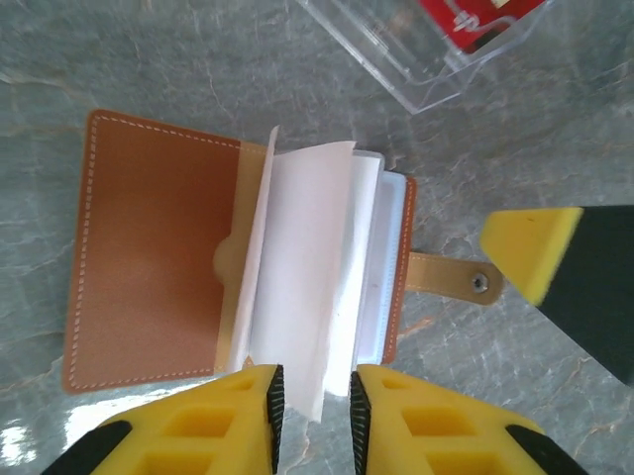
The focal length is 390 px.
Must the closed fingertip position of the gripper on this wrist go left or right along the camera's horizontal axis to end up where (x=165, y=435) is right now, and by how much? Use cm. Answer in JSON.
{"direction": "left", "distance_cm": 2.5}

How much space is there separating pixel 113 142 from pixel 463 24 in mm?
161

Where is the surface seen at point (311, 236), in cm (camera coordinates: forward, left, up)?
(14.2, 0.0, 0.1)

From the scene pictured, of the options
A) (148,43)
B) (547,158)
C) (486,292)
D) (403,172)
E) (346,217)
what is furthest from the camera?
(547,158)

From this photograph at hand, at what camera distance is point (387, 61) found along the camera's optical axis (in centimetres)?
20.2

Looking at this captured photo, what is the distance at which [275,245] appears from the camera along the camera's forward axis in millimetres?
158

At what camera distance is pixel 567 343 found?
0.29 m

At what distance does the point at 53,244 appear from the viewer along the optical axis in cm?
15.2

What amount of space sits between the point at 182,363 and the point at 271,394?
0.320 ft

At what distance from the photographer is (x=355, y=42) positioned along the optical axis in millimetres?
194

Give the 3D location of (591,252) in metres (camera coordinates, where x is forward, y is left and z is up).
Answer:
(0.120, -0.087, -0.004)

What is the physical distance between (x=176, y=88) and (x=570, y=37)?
256 mm

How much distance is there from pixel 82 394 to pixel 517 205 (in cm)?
26.2

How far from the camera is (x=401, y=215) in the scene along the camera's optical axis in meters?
0.21

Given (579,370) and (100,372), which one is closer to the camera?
(100,372)

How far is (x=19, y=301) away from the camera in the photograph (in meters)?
0.15

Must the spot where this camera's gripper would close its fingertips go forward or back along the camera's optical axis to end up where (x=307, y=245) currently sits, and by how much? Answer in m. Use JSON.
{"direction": "forward", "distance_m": 0.049}

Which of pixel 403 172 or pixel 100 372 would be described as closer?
pixel 100 372

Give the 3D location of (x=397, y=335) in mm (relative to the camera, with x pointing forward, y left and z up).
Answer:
(218, -48, -55)

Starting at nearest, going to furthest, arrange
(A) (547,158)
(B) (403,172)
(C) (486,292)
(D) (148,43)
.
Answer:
(D) (148,43)
(C) (486,292)
(B) (403,172)
(A) (547,158)

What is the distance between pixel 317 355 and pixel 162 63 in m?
0.13

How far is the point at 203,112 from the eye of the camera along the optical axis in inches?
6.66

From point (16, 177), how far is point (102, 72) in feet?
0.17

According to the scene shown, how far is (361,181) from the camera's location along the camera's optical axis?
14.0 cm

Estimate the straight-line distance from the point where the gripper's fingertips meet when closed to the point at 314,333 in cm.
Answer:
4.2

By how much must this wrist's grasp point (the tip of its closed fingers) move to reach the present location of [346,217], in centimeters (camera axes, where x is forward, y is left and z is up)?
(4.4, -1.1, 4.2)
